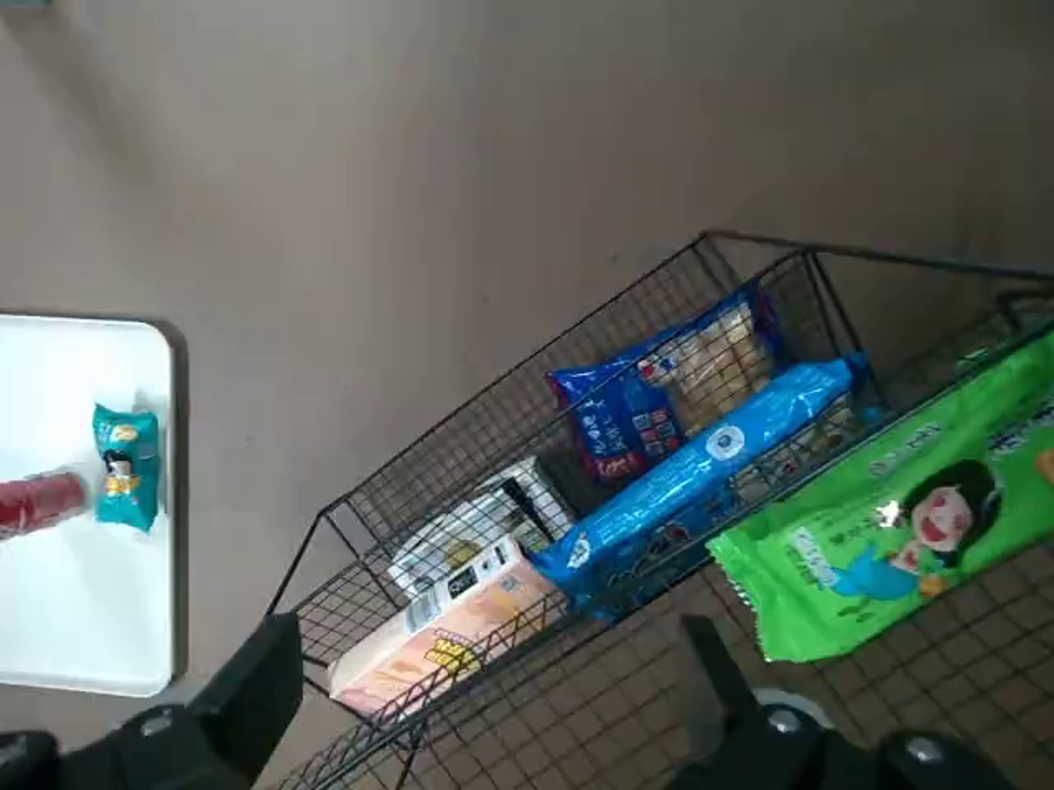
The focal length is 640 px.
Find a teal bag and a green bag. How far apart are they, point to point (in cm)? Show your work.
Teal bag: pixel (125, 435), depth ~ 58.7 cm
Green bag: pixel (949, 489), depth ~ 18.4 cm
Difference across the image ~ 49.6 cm
Depth difference = 58.7 - 18.4 = 40.3 cm
Straight-line distance = sqrt(difference across the image**2 + depth difference**2) = sqrt(49.6**2 + 40.3**2) = 63.9 cm
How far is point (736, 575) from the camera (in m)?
0.21
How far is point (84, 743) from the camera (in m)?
0.67
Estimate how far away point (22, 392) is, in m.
0.64
